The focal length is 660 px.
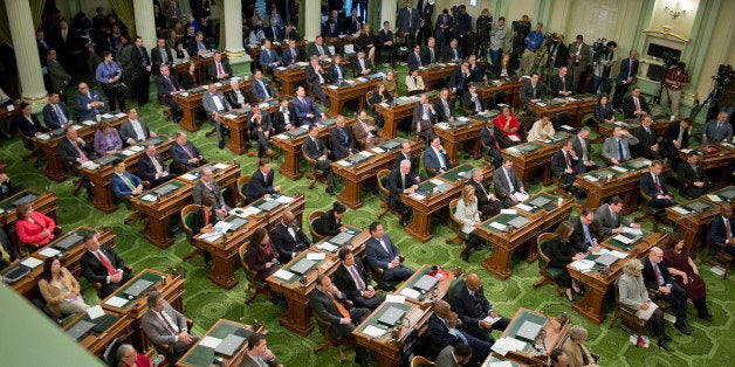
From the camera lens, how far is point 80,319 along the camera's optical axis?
6.73 meters

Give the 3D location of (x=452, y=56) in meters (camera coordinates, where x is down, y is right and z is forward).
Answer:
(-3.28, 2.19, 16.98)

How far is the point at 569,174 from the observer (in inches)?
448

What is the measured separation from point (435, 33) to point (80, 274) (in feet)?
44.2

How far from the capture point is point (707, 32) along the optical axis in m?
14.9

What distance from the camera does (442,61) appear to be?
55.9ft

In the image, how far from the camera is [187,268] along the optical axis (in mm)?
9047

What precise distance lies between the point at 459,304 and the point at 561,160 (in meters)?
4.85

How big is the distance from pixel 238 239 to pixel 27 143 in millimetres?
5826

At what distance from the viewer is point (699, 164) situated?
37.5 ft

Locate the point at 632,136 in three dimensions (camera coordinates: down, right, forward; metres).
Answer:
(-0.88, 4.95, 12.27)

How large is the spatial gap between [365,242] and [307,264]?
3.05 feet

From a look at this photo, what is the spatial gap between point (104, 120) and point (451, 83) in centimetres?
748

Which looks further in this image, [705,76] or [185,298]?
[705,76]

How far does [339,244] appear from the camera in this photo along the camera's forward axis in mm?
8430

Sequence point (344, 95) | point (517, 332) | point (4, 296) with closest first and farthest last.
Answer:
1. point (4, 296)
2. point (517, 332)
3. point (344, 95)

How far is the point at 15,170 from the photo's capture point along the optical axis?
37.8ft

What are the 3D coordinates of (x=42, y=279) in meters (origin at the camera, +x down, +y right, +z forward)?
(1.06, -3.55, 7.19)

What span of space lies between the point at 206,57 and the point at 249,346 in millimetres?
10752

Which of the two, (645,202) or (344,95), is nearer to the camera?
(645,202)

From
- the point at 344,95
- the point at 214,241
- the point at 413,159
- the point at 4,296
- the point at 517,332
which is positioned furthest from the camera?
the point at 344,95

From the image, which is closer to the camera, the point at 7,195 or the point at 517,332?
the point at 517,332

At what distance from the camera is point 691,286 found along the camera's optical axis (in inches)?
330
